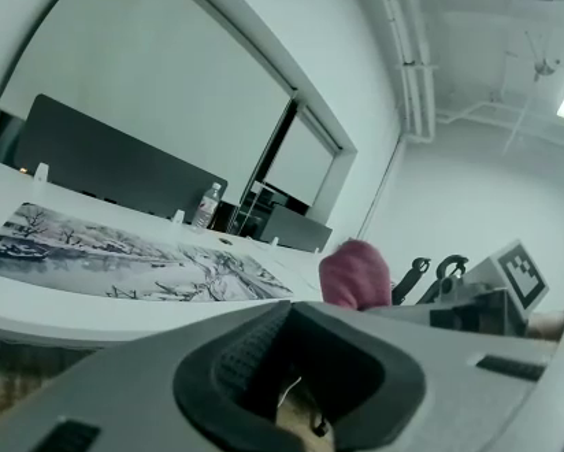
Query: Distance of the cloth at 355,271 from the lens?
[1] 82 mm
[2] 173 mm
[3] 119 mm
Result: [2] 173 mm
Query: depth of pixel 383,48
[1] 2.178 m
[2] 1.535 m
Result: [2] 1.535 m
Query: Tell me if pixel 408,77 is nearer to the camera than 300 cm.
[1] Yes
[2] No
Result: [1] Yes
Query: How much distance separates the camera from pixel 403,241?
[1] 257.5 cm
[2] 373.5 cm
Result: [1] 257.5 cm
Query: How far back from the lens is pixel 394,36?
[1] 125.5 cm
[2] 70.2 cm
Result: [1] 125.5 cm
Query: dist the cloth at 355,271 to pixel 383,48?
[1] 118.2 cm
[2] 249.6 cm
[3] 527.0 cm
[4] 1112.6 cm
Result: [2] 249.6 cm
